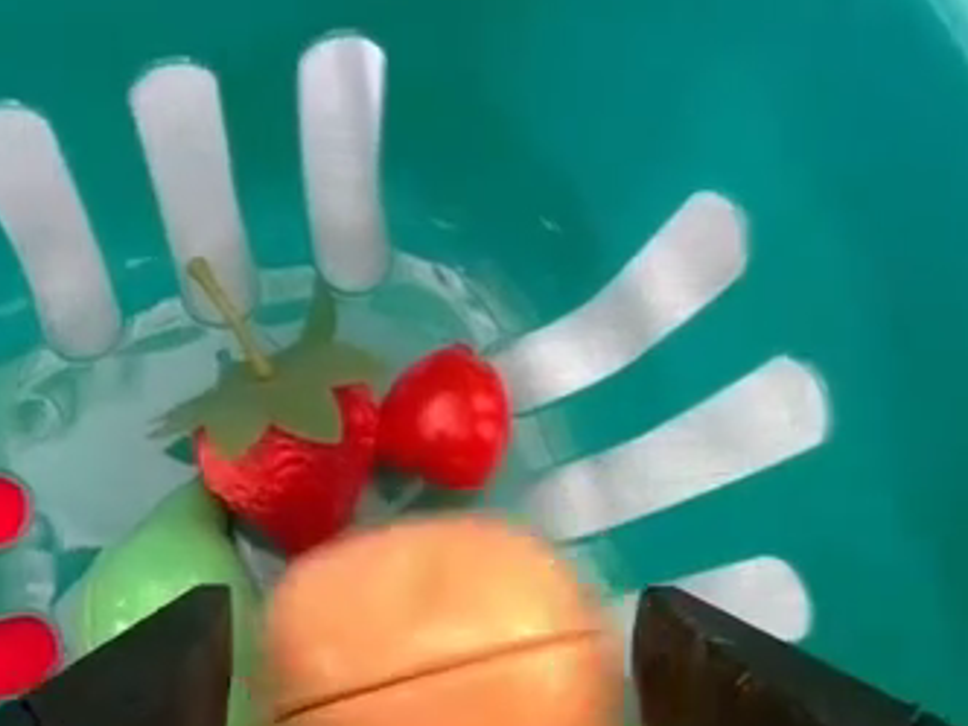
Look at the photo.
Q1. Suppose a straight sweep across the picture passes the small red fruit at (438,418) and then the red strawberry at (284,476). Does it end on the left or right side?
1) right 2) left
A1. 2

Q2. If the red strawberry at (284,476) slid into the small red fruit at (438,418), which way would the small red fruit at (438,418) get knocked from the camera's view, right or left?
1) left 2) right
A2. 2

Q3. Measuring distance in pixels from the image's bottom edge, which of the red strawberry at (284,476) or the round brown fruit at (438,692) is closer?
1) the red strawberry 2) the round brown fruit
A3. 2

